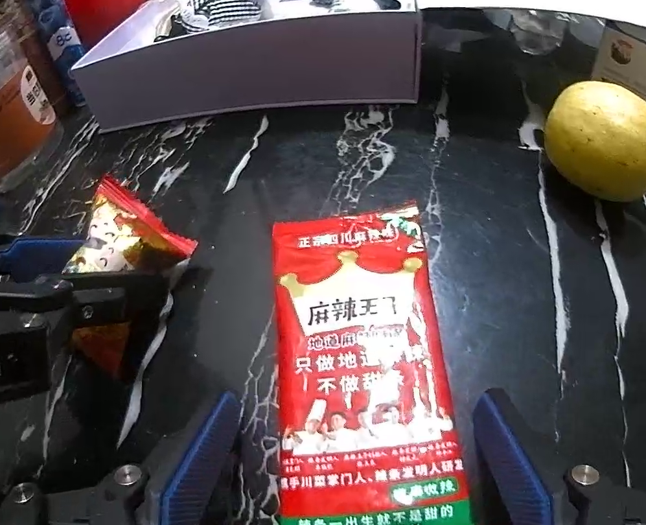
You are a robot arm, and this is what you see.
Query: The point at (591, 54) from the point at (258, 16), distance? Answer in inches. Return JSON.
Result: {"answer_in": 11.1}
Query: depth from camera for the point at (565, 41)
Answer in inches. Return JSON.
Result: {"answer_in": 10.4}
Query: What is the depth value of the point at (640, 159)? Answer in inches. Return JSON.
Result: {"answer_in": 4.7}
